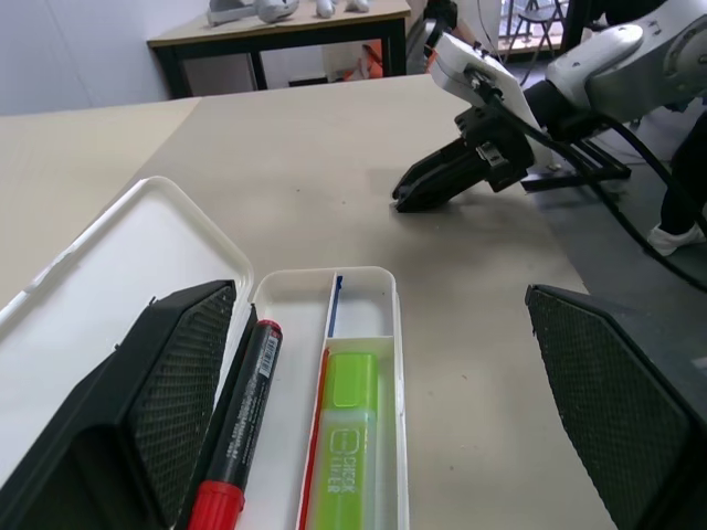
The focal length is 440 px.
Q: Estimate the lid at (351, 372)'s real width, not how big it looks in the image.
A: Roughly 2.6cm.
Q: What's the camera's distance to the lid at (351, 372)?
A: Around 22.7cm.
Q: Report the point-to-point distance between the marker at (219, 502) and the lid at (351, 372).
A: approx 8.5cm
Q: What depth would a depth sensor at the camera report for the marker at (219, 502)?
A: That's 17.4cm.
